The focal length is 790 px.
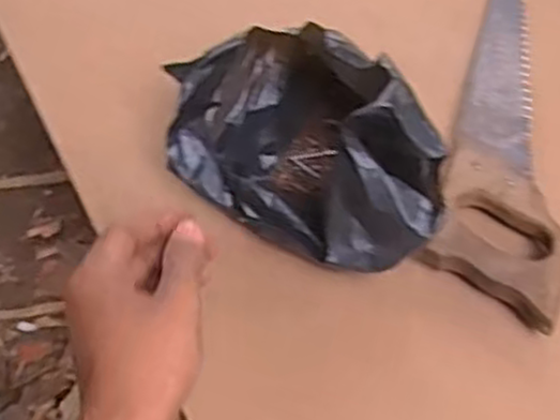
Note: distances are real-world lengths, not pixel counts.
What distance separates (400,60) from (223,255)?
0.844ft

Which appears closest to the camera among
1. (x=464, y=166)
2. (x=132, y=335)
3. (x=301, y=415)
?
(x=132, y=335)

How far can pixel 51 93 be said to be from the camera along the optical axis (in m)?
0.678

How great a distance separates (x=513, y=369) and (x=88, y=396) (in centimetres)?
28.5

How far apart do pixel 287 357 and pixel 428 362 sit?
9.5 centimetres

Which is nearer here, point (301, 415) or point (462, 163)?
point (301, 415)

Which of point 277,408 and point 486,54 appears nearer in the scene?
point 277,408

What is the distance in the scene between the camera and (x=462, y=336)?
1.757 feet

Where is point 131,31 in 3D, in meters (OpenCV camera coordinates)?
(-0.132, -0.158, 0.708)

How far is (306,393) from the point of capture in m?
0.524

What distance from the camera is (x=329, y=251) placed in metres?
0.536

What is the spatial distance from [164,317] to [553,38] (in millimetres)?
501

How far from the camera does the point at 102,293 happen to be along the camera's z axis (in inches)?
15.69

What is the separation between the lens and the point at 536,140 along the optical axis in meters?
0.637

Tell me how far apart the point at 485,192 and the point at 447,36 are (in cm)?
19.6

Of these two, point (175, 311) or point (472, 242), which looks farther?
point (472, 242)

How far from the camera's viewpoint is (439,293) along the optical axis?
21.66 inches

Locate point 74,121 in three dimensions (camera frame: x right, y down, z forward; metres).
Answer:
(-0.171, -0.074, 0.667)

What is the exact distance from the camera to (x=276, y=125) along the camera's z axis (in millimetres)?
623

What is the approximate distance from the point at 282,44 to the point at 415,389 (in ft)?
0.939

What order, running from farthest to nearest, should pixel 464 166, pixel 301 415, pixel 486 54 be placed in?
1. pixel 486 54
2. pixel 464 166
3. pixel 301 415

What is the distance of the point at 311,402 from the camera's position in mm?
520

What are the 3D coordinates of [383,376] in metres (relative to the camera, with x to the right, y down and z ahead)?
(0.070, 0.111, 0.529)
